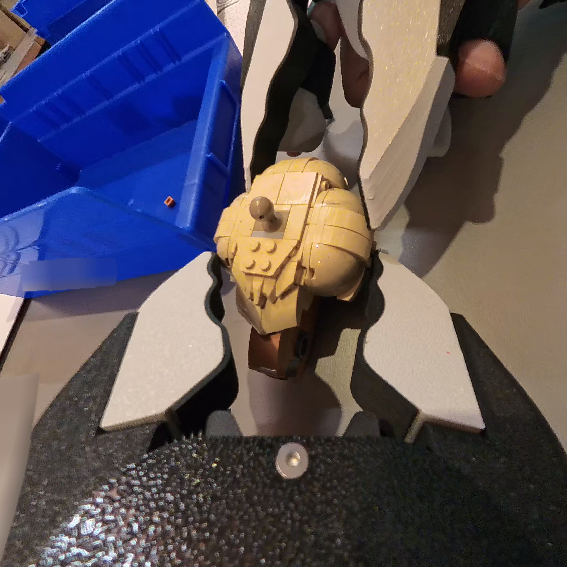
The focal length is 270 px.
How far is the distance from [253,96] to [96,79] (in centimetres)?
24.4

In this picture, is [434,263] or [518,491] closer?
[518,491]

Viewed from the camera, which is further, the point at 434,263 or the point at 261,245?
the point at 434,263

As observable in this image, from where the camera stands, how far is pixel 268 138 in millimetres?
137

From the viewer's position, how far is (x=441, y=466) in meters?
0.048

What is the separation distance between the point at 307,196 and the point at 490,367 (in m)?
0.086

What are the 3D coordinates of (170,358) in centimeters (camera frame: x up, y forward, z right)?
(-2.0, 7.5, -3.0)

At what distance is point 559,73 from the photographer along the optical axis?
0.147m

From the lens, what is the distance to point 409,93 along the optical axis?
0.084 metres

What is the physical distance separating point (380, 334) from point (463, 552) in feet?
0.152

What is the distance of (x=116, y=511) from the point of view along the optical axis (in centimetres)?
4.5

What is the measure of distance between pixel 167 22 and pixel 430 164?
245 mm

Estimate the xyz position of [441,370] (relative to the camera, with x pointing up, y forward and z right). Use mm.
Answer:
(-22, 68, 41)

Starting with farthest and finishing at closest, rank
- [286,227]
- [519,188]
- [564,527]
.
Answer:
[519,188] > [286,227] > [564,527]

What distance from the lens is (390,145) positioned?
0.089 meters

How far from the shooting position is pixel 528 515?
0.148 ft

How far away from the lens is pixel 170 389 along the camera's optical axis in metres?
0.067

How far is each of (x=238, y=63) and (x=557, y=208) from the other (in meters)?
0.260

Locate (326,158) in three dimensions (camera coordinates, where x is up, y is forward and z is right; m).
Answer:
(0.095, 0.202, 0.033)

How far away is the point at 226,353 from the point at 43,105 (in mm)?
394

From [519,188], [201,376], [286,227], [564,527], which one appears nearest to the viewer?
[564,527]

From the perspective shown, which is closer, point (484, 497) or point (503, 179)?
point (484, 497)

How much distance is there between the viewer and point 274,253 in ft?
0.368
